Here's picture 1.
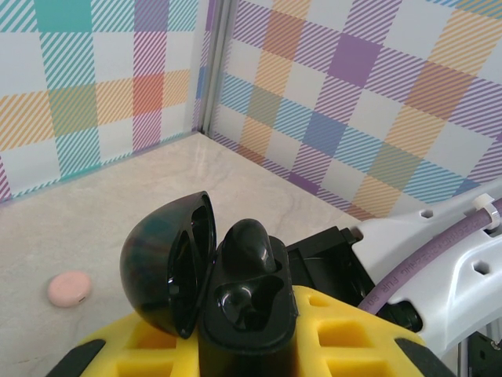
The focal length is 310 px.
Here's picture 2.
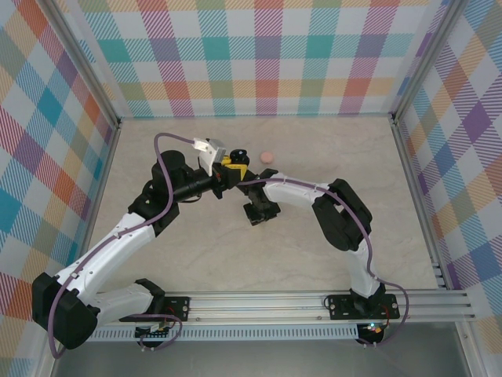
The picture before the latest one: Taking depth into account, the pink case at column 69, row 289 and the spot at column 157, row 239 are forty-one centimetres apart.
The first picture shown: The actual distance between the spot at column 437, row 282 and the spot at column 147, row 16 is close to sixty-seven centimetres.
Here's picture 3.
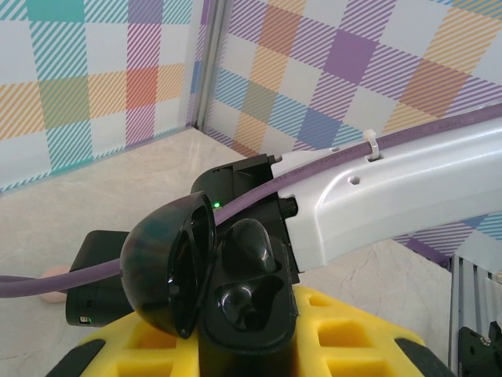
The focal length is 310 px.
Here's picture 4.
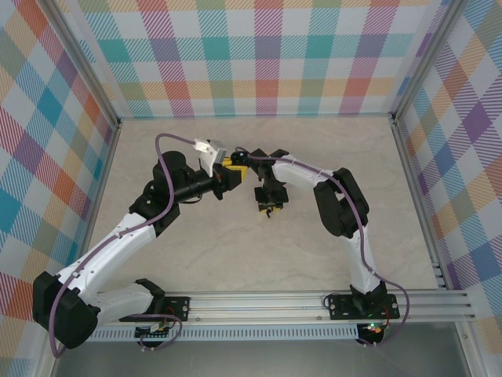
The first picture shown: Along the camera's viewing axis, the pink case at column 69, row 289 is forty centimetres out.
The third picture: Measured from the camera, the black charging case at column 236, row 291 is seven centimetres away.
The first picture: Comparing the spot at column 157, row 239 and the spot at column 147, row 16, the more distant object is the spot at column 147, row 16.
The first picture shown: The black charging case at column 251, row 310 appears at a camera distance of seven centimetres.
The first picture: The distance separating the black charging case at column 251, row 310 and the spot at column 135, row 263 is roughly three centimetres.
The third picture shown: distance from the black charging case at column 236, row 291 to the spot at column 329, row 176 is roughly eleven centimetres
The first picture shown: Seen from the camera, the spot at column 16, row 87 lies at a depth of forty-seven centimetres.
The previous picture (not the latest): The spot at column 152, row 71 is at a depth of sixty-nine centimetres.
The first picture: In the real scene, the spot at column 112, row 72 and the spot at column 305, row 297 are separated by sixty-four centimetres, point to point.
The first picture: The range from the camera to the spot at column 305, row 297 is eight centimetres.
